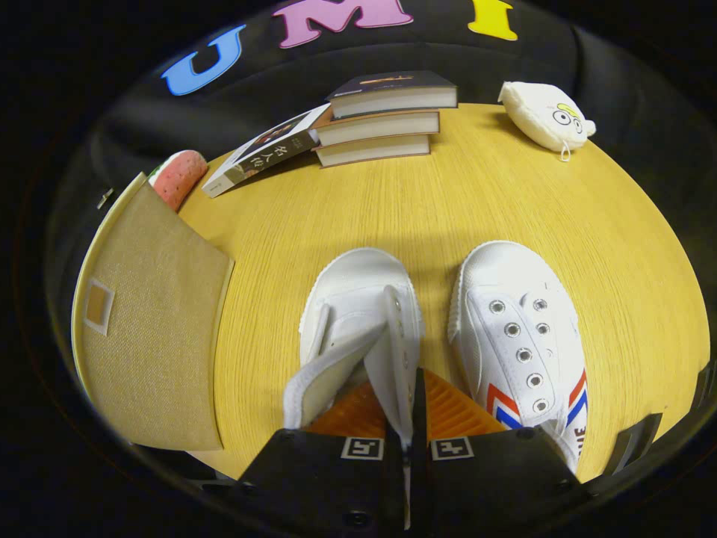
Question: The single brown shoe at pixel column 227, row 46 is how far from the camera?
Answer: The camera can't see the single brown shoe from here.

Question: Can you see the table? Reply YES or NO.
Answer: YES

